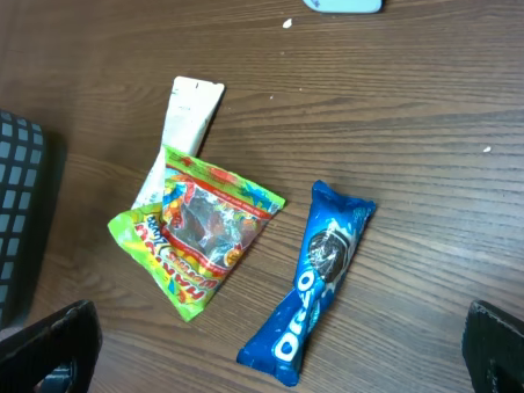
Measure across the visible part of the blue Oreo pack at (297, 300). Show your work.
Physical span: about 17.2 cm
Endpoints: (266, 371), (344, 196)
Span in pixels = sqrt((344 - 266)^2 + (371 - 196)^2) = 192 px
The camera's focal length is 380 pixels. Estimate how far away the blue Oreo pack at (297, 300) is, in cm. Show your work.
Depth = focal length * physical span / span in pixels = 380 * 17.2 / 192 = 34.0 cm
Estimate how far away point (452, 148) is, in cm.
32.2
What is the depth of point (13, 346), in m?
0.069
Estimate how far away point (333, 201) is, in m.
0.340
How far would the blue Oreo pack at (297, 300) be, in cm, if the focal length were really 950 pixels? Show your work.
Depth = focal length * physical span / span in pixels = 950 * 17.2 / 192 = 85.1 cm
